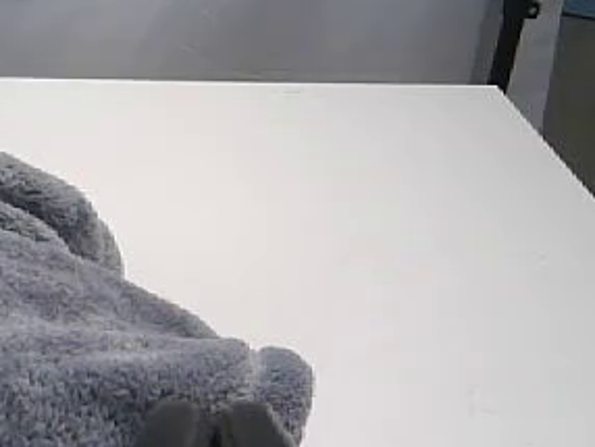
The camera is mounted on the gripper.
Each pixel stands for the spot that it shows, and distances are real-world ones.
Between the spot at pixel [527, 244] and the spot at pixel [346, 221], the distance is 9.3 cm.
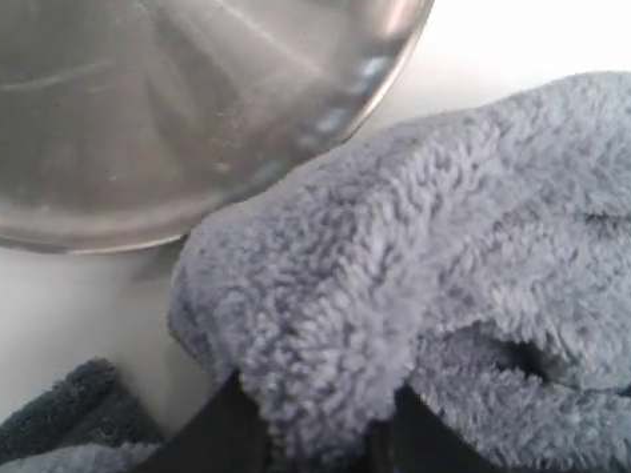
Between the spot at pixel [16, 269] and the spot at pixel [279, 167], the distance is 10.4 cm.
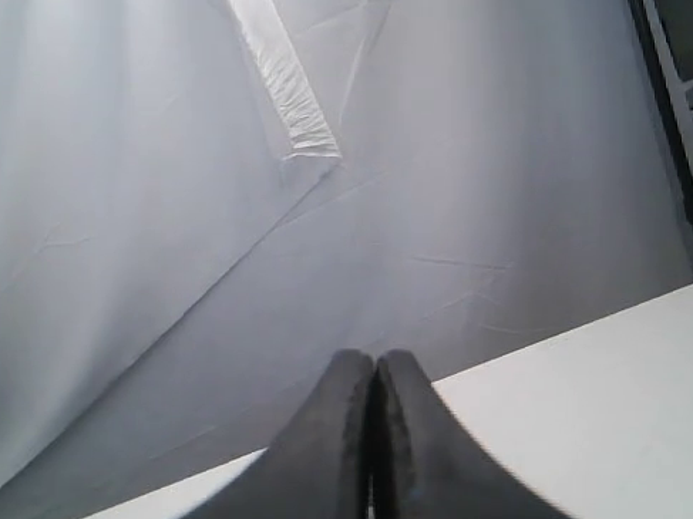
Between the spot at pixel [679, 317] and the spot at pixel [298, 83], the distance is 64.8 cm.
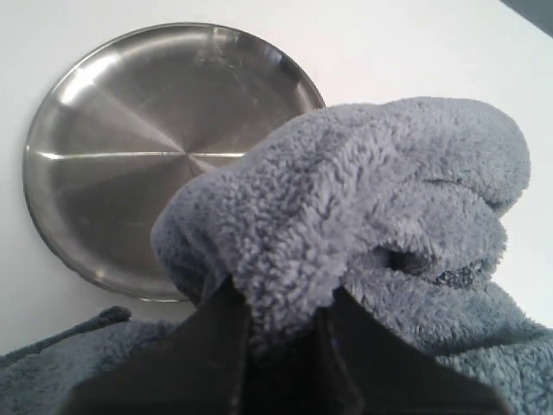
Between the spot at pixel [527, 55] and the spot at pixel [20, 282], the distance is 49.9 cm.
